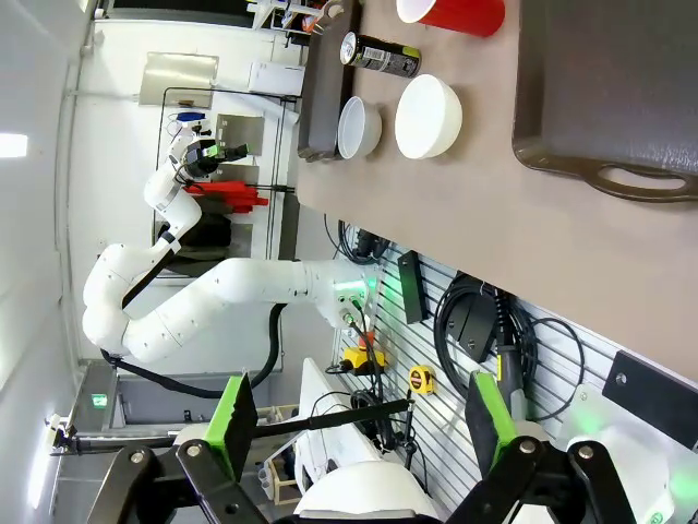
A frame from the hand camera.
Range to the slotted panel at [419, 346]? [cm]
It's about 81.2 cm away.
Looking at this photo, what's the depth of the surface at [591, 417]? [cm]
The camera is 42.0 cm from the surface at [591, 417].
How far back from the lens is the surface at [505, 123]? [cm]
40.2 cm or so.
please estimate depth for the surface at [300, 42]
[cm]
About 347.6 cm from the camera.
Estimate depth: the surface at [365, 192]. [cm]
Looks like 72.6 cm.
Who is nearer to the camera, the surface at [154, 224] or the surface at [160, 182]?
The surface at [160, 182], I think.
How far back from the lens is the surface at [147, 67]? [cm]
Maybe 332.0 cm.
